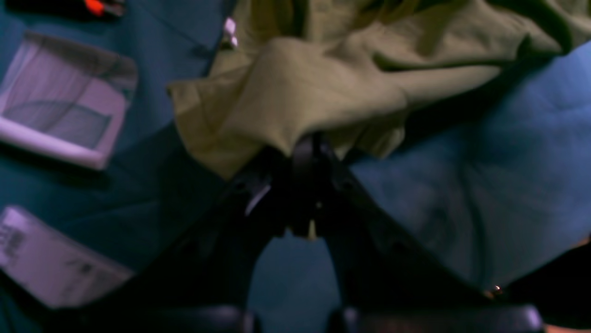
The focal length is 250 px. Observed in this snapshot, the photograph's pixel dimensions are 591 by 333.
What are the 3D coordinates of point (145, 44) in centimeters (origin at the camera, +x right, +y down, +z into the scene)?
(-14.8, -11.9, 23.8)

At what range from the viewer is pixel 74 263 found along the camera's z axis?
18.4cm

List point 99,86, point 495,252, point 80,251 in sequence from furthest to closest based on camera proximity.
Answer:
point 495,252 → point 99,86 → point 80,251

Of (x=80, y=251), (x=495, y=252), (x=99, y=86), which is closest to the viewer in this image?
(x=80, y=251)

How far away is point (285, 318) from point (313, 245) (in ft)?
0.220

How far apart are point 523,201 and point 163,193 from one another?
1.262 feet

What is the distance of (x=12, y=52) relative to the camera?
0.214 meters

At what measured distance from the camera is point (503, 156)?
0.293m

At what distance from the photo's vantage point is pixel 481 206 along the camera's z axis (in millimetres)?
276

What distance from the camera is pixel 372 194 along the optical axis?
0.256 metres

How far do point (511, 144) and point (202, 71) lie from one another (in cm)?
36.0

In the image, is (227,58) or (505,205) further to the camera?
(505,205)

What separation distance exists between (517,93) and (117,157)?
45.4 centimetres

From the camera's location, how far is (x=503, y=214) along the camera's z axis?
0.280 m

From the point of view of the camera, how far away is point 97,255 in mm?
193

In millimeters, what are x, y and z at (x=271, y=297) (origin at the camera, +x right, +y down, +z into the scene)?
(-26, 113, 221)

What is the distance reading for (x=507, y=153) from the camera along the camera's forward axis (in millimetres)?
295

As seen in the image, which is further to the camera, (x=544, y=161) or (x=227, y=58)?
(x=544, y=161)

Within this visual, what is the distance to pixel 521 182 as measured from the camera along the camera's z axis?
11.46 inches

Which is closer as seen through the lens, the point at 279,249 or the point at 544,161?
the point at 279,249

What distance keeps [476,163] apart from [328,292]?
0.220 m

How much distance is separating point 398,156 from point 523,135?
0.174 metres

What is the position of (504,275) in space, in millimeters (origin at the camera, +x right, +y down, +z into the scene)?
(220, 115, 267)
